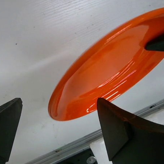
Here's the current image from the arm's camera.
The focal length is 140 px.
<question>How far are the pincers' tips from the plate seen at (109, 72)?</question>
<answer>2.9 inches</answer>
